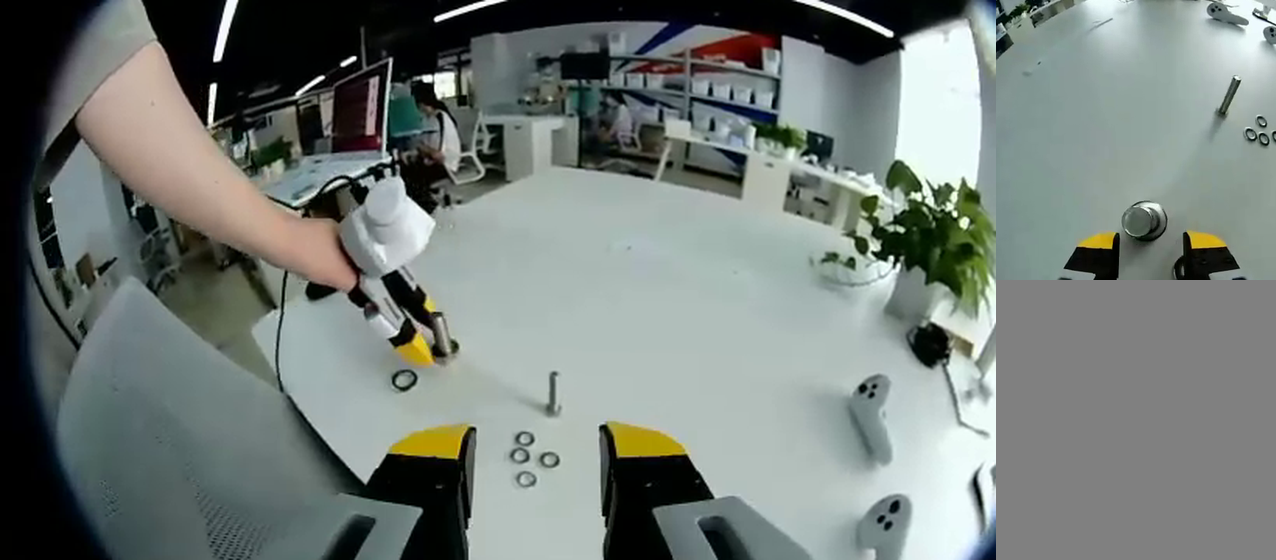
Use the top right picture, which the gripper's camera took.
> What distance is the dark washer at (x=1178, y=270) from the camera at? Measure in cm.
About 10.8 cm.
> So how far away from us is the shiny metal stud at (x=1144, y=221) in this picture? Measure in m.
It's about 0.080 m away.
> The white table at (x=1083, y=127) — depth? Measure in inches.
Roughly 7.7 in.
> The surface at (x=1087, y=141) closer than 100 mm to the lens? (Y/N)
N
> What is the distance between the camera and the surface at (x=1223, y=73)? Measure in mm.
Looks like 219 mm.
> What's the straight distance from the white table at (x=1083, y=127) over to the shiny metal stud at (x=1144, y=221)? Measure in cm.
Around 14.8 cm, point to point.
